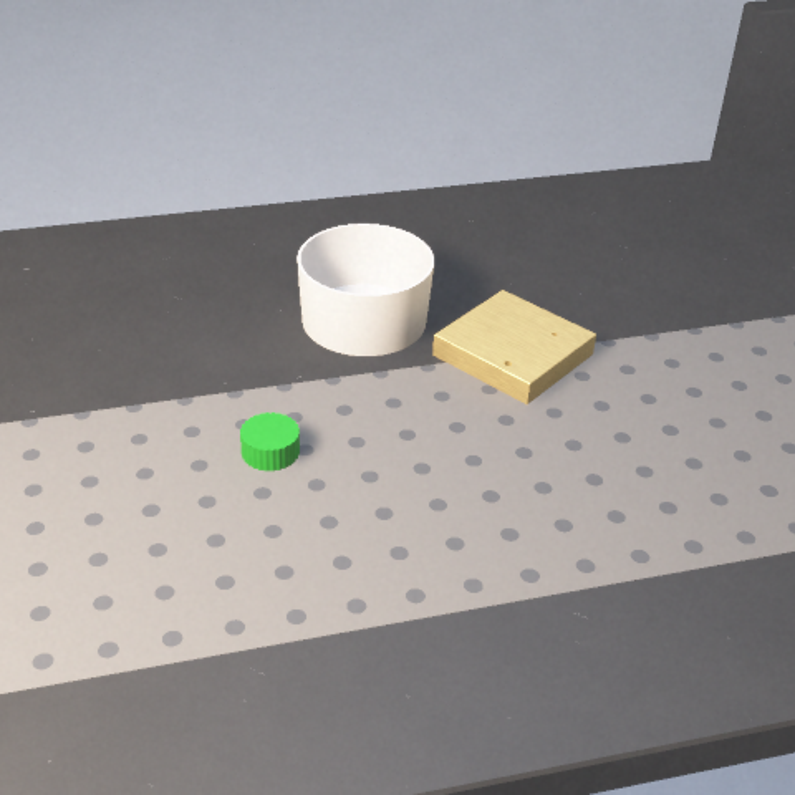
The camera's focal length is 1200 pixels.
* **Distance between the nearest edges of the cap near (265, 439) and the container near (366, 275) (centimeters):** 9.8 cm
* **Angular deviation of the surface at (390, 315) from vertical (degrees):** 3°
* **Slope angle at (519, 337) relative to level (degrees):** 0°
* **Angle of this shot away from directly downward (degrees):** 52°
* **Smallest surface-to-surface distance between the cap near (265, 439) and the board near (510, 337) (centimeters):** 13.5 cm
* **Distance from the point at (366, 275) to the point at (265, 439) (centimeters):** 21.5 cm
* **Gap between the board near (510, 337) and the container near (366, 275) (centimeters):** 1.8 cm
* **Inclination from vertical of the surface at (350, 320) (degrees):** 3°
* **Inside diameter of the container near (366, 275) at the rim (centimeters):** 9.4 cm
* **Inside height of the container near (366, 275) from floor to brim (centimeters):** 5.0 cm
